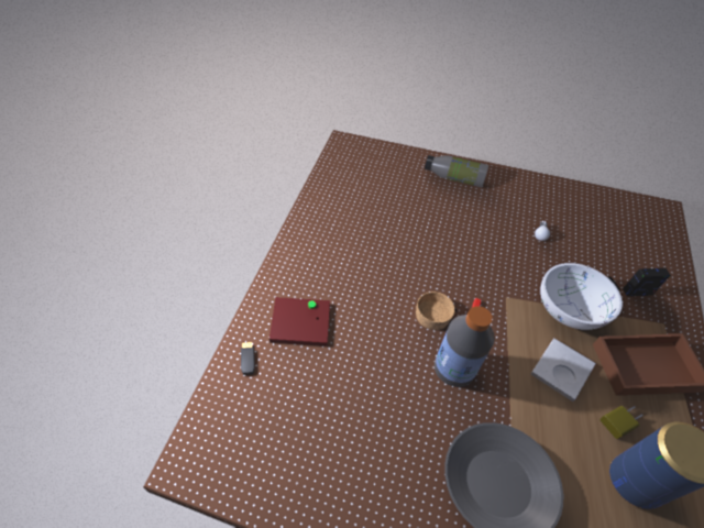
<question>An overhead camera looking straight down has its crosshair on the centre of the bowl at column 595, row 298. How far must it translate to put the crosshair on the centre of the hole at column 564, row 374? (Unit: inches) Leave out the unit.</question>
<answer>5.0</answer>
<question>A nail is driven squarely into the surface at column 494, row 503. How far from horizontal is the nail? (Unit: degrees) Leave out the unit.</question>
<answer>90</answer>
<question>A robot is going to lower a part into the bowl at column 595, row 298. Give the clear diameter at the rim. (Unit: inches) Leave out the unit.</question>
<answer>4.3</answer>
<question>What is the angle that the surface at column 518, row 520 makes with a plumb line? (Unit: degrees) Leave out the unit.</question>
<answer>62</answer>
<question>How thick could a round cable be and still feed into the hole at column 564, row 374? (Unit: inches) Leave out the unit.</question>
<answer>1.3</answer>
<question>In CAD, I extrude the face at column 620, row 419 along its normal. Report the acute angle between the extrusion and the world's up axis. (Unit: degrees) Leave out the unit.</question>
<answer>0</answer>
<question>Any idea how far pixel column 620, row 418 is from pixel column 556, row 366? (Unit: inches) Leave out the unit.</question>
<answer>4.0</answer>
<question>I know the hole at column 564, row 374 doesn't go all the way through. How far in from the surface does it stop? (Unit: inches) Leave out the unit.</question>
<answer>0.2</answer>
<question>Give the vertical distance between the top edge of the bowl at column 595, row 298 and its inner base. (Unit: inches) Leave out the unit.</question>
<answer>1.9</answer>
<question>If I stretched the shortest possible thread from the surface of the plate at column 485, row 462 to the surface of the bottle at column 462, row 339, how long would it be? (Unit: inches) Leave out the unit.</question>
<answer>2.5</answer>
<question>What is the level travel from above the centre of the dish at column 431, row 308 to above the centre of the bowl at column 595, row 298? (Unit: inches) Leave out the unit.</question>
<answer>8.7</answer>
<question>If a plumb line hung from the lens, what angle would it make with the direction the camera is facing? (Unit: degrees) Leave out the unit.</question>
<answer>39</answer>
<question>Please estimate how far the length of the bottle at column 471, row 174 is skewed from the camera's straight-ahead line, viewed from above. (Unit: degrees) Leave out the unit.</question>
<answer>76</answer>
